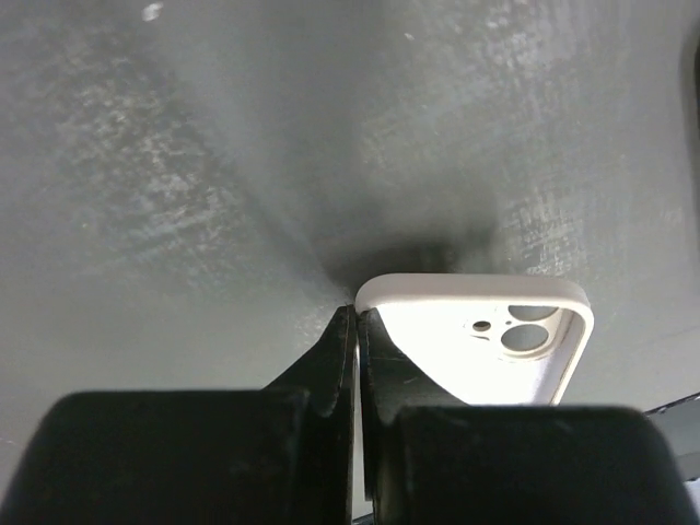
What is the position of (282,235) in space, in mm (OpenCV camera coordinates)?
(-23, -9, 137)

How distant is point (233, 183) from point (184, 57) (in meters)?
0.034

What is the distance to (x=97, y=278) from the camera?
13.5 cm

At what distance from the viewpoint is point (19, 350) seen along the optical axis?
14.7 centimetres

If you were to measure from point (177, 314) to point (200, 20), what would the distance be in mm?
94

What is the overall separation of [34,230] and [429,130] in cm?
11.7

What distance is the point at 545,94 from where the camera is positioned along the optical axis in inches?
4.79

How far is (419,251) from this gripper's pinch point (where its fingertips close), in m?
0.032

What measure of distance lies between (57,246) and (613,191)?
7.11 inches

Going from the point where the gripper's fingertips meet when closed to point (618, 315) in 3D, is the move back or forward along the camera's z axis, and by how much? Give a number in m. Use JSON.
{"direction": "forward", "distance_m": 0.042}

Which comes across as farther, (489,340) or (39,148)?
(489,340)

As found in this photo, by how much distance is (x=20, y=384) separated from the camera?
0.516 ft

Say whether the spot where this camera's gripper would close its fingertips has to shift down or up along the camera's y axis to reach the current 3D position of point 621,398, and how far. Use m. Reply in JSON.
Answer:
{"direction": "down", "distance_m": 0.058}

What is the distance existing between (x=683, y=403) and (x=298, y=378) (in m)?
0.274

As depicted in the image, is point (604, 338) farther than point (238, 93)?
Yes

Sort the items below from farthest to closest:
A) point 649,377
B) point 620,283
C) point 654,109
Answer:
point 649,377, point 620,283, point 654,109

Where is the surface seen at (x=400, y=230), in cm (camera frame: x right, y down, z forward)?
(1.5, -1.1, 14.3)

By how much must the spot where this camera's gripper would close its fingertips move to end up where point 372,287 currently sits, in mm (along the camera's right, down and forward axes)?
(5, -11, -8)

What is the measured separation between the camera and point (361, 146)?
122mm

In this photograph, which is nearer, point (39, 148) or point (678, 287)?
point (39, 148)

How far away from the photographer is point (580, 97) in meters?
0.124

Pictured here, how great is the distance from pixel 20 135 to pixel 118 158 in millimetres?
22

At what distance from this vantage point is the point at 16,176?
0.366 feet

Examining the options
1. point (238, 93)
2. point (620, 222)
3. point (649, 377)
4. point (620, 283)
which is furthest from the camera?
point (649, 377)

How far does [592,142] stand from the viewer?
0.440 ft

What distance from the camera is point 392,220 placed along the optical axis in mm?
140

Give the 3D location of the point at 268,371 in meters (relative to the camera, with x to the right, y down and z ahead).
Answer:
(-0.036, 0.044, 0.176)
